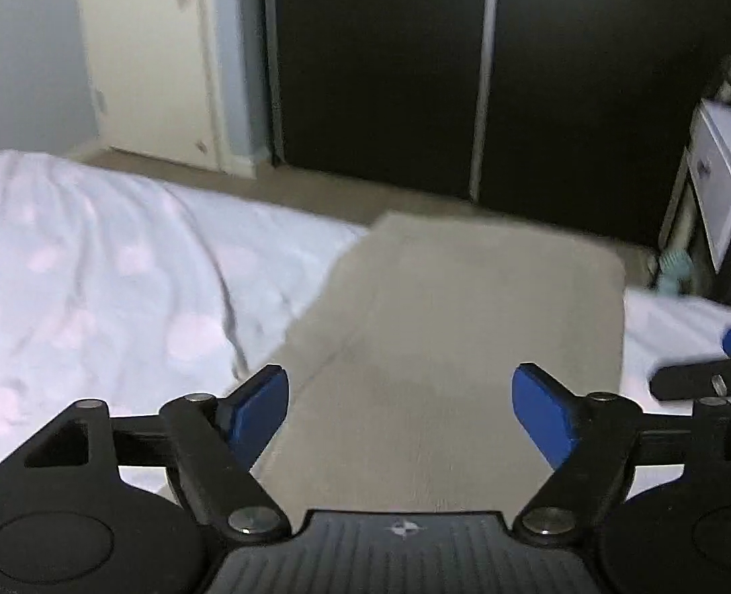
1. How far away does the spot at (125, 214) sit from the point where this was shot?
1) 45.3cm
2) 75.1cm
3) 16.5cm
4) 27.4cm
2) 75.1cm
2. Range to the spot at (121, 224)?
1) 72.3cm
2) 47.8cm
1) 72.3cm
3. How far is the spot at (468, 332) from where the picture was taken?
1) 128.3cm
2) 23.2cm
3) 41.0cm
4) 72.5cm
3) 41.0cm
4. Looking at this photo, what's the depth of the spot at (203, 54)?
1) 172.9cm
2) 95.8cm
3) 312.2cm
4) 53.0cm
1) 172.9cm
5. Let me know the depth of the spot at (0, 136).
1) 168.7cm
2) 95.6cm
1) 168.7cm
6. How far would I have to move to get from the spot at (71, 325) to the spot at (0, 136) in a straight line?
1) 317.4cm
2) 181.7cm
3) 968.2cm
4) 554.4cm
2) 181.7cm
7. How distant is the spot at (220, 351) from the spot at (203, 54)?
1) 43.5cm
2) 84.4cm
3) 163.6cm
3) 163.6cm
